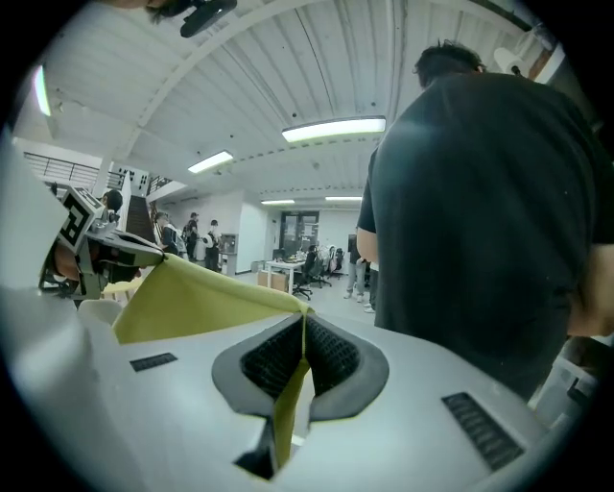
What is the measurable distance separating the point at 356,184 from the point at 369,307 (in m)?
3.030

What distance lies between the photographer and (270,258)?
5241 mm

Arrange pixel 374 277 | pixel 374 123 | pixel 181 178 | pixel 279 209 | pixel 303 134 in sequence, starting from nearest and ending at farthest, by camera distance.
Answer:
1. pixel 374 123
2. pixel 303 134
3. pixel 374 277
4. pixel 181 178
5. pixel 279 209

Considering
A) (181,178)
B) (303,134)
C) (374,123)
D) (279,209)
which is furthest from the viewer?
(279,209)

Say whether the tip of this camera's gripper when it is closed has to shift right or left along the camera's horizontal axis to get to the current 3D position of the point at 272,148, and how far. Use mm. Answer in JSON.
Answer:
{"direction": "left", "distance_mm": 615}

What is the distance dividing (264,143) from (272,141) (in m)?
0.173

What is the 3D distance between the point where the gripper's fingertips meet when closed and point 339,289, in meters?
3.874

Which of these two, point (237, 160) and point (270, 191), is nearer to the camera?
point (237, 160)

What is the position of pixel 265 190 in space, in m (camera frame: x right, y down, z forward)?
(-1.389, -1.758, 4.575)

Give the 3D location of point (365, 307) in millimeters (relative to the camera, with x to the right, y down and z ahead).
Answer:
(1131, 1255, 2572)

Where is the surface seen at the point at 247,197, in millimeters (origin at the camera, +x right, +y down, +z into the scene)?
(-1908, -1489, 4387)

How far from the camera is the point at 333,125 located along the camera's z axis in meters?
1.331

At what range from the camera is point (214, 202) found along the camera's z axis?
429.5cm

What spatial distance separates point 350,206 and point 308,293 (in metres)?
3.272

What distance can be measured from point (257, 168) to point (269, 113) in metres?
1.614

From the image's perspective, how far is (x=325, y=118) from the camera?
159.6 centimetres

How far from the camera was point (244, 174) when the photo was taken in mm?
3371

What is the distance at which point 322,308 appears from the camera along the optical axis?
2497mm

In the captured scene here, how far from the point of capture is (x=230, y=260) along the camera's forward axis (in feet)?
13.750

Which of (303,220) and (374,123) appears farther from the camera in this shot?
(303,220)

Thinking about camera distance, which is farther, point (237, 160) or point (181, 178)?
point (181, 178)

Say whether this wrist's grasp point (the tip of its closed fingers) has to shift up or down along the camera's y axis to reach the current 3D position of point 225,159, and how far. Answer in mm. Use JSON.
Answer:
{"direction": "up", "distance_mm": 1429}

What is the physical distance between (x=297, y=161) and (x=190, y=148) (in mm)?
2220

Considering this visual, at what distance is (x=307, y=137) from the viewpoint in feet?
5.159

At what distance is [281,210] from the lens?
510.8 centimetres

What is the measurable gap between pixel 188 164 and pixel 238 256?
2.902 meters

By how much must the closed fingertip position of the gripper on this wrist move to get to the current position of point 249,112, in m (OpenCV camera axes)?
(-0.767, -1.826, 1.389)
